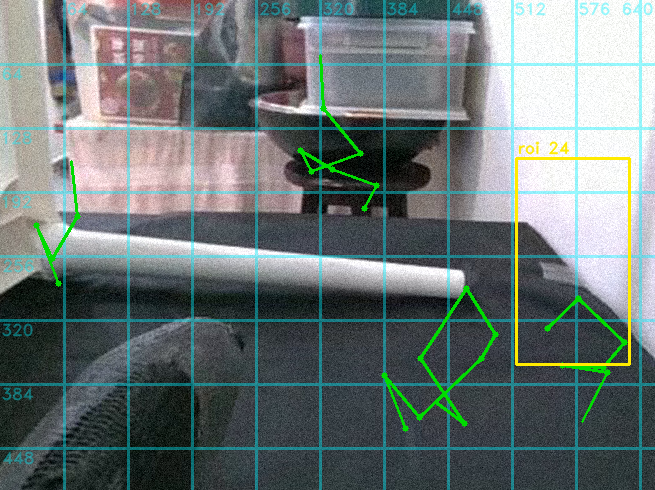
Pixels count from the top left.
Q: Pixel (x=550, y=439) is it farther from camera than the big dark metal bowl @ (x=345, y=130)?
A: no
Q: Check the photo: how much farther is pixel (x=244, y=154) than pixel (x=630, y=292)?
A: About 92.2cm further away.
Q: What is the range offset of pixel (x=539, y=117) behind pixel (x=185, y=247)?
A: I'd say 13.8cm.
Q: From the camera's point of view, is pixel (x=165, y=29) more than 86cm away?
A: yes
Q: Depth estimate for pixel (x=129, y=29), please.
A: 139.9cm or so.
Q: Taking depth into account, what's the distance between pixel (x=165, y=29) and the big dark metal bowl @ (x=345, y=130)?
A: 55.3cm or so.
